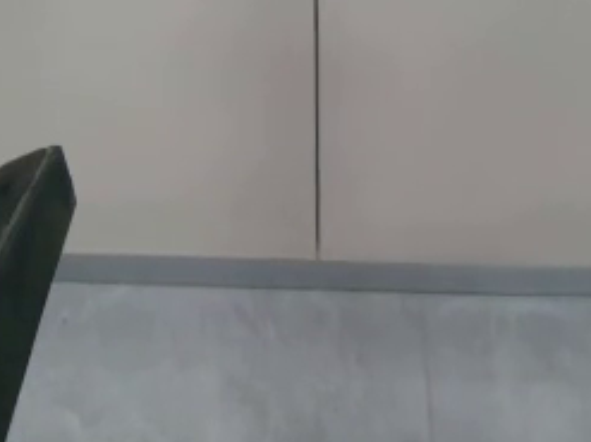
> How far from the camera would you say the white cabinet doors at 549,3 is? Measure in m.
0.603 meters.
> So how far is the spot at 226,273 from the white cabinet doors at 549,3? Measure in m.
0.504 meters.
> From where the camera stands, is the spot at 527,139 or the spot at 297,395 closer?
The spot at 527,139.
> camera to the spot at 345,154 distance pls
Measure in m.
0.729 meters.
